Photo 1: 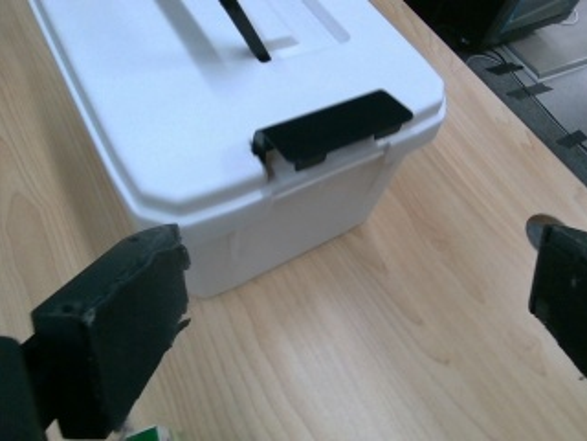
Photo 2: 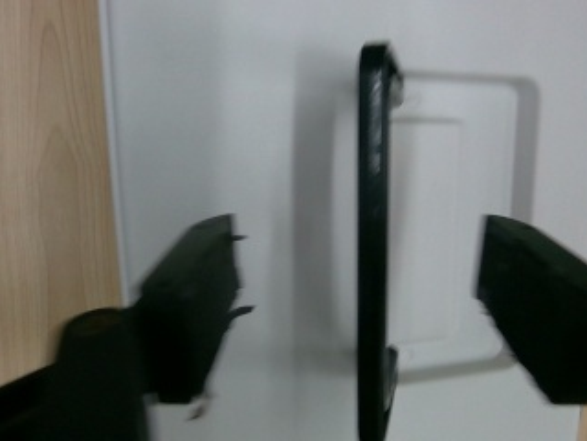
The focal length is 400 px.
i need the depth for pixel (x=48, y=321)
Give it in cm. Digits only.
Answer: 26.6
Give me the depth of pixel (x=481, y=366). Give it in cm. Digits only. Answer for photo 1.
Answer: 28.1
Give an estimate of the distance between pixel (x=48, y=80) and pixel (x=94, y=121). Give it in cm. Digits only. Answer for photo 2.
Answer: 3.3
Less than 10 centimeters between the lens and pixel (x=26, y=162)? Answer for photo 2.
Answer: No
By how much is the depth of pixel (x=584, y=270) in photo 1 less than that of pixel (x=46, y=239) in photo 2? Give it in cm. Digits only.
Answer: 18.8
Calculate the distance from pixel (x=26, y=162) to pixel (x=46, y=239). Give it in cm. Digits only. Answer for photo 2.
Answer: 4.8
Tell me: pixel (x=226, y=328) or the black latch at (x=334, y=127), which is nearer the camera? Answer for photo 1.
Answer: black latch at (x=334, y=127)
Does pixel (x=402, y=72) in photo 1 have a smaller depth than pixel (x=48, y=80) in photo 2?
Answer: Yes
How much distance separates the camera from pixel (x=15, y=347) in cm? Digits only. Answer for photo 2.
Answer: 26.6
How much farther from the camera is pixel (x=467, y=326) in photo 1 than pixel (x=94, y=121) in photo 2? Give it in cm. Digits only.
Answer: 4.4
